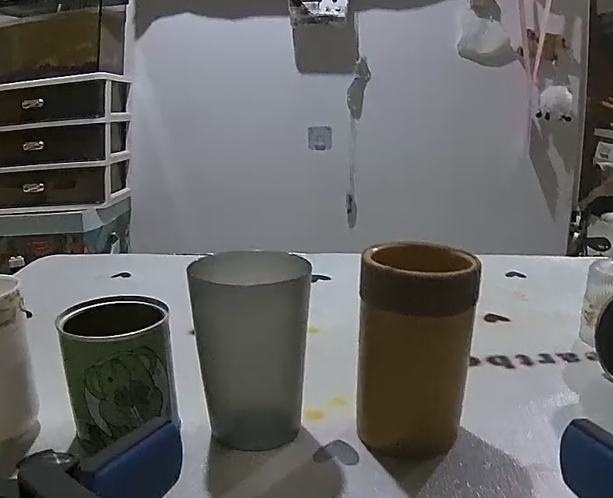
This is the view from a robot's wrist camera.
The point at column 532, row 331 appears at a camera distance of 53cm.
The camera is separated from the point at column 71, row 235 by 112cm.
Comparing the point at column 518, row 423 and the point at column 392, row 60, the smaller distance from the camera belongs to the point at column 518, row 423.
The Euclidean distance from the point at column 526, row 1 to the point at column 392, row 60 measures 37cm.
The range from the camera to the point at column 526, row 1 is 126cm.
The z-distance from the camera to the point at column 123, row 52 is 131cm.
